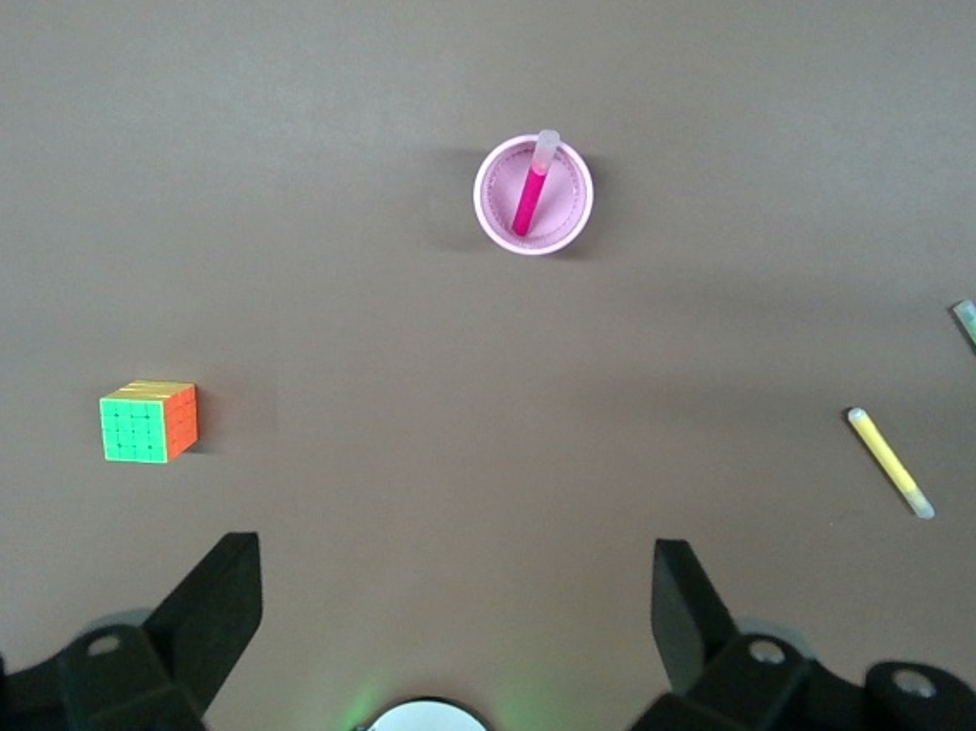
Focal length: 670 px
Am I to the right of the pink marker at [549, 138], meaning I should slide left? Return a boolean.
false

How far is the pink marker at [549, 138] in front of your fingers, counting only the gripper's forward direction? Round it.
33 cm

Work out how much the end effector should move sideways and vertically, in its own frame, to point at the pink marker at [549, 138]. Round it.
right by 5 cm, then up by 17 cm

